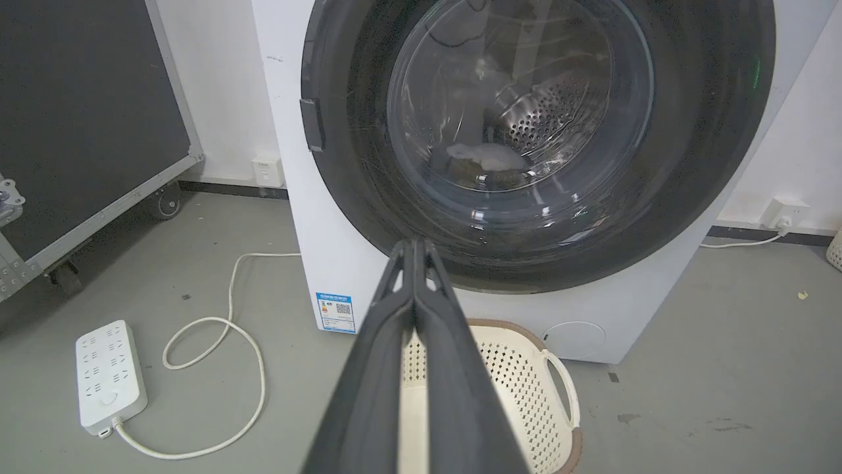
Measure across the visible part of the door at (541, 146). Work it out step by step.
Actual size: about 48.5 cm
Edge pixels: (309, 146), (748, 146)
Apparent size = 748 - 309 = 439 px
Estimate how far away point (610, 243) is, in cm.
40.6
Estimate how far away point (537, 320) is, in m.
0.57
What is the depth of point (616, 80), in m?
0.36
